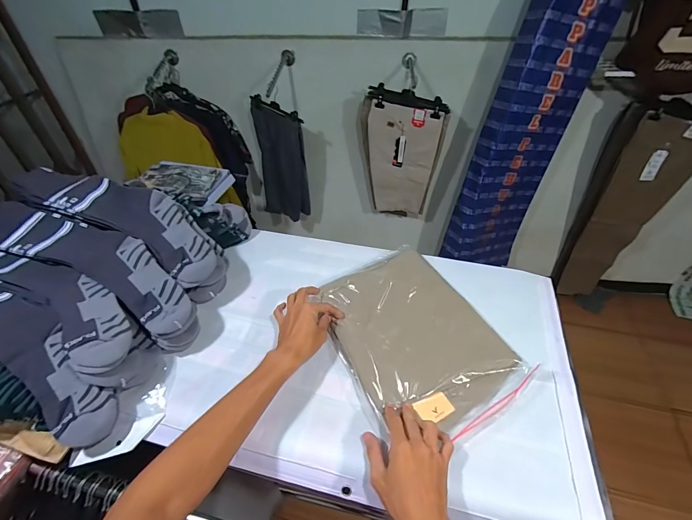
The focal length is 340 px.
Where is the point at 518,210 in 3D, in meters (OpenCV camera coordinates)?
(0.827, -0.238, 1.613)

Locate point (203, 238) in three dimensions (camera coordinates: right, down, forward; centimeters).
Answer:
(-27.0, -4.0, 64.1)

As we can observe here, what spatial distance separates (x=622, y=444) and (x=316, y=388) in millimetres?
1566

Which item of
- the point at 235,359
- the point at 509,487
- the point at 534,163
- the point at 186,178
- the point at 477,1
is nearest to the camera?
the point at 509,487

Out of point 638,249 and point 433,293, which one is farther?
point 638,249

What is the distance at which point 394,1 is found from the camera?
1.344 metres

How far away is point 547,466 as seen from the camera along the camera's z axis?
464 millimetres

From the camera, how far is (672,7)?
1100 millimetres

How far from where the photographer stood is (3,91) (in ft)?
4.566

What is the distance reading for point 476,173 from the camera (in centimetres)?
141.9

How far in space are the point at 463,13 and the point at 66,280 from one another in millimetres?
1588

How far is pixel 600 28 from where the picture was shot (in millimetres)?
1183

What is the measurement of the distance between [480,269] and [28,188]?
0.961m

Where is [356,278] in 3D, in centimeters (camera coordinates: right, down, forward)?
(2.1, 3.8, 69.9)

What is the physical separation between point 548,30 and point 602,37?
249 millimetres

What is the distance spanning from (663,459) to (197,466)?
1.801 meters

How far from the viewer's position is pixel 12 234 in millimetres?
598

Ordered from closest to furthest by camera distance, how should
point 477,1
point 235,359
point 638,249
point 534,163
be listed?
point 235,359 → point 477,1 → point 534,163 → point 638,249

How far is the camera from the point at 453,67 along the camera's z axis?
1.447m

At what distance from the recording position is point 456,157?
5.383 ft

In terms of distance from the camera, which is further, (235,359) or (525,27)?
(525,27)

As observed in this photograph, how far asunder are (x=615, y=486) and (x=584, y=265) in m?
0.964

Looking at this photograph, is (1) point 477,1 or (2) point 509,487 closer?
(2) point 509,487
